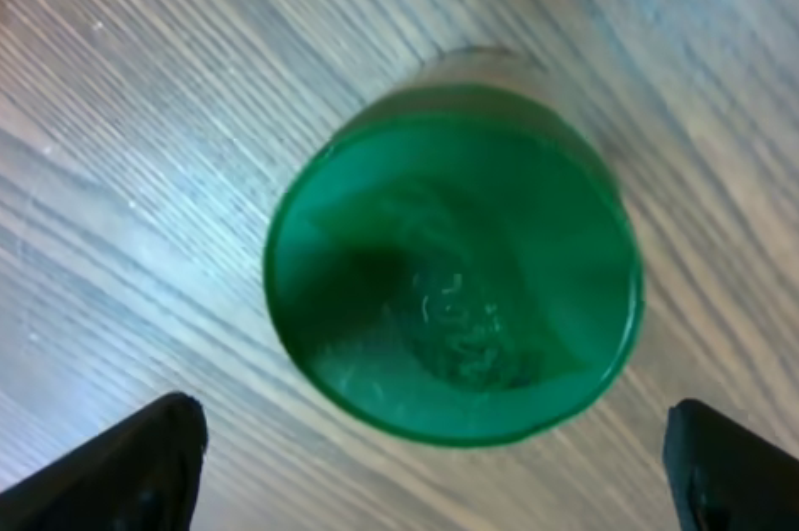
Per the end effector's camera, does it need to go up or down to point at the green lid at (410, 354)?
Up
